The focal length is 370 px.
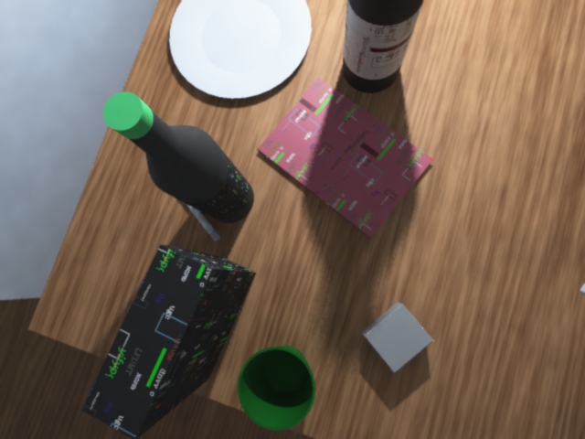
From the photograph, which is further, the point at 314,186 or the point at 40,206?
the point at 40,206

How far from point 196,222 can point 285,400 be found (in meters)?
0.280

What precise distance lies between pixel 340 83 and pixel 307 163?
140mm

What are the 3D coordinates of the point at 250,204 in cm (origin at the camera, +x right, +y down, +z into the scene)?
(-6.1, -2.2, 55.0)

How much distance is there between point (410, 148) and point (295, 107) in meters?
0.183

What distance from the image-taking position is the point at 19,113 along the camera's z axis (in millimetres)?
624

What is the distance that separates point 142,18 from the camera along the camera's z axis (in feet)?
2.775

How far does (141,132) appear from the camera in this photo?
0.923ft

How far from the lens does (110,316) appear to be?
55.7 cm

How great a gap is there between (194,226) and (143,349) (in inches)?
9.98

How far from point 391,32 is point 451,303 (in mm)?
358

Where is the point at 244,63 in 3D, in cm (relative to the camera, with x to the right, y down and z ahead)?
(-7.7, -25.0, 59.8)

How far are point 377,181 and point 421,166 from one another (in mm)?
67

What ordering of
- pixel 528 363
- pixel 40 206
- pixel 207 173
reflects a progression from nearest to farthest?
pixel 207 173, pixel 528 363, pixel 40 206

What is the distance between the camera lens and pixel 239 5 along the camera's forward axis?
24.23 inches

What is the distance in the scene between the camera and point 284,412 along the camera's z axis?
0.456m

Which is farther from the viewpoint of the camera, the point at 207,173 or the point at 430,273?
the point at 430,273

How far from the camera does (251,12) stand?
2.006ft

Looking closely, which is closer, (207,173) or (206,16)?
(207,173)

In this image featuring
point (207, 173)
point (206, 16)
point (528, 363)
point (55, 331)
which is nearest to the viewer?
point (207, 173)

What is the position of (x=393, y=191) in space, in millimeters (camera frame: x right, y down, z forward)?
(145, -40, 537)

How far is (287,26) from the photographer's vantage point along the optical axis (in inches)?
23.50

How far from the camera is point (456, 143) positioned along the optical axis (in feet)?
1.803
